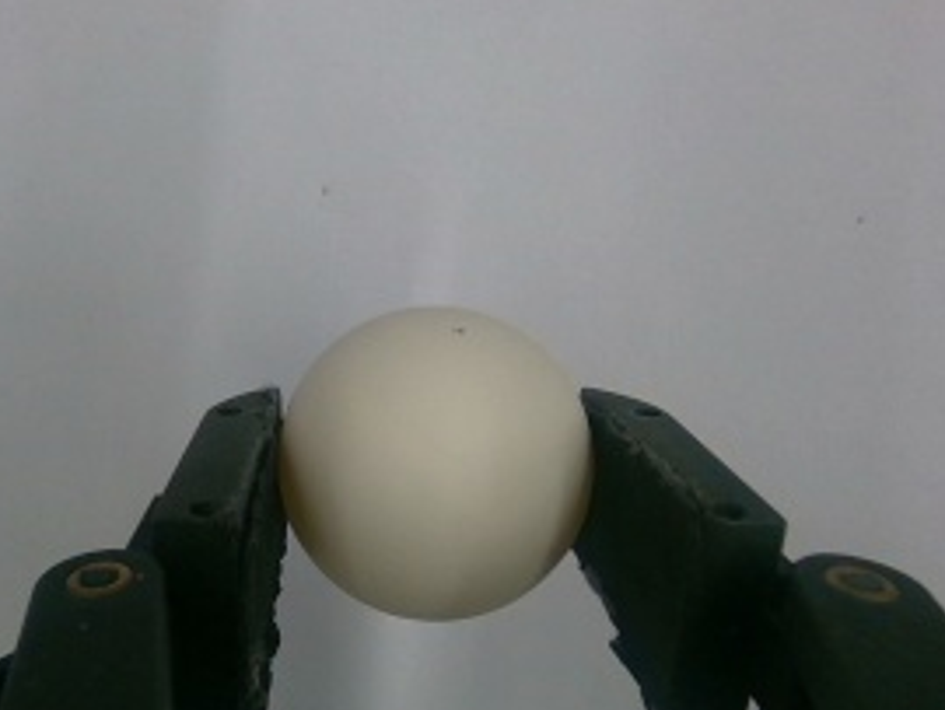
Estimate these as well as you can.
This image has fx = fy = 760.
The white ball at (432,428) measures 35 mm across.
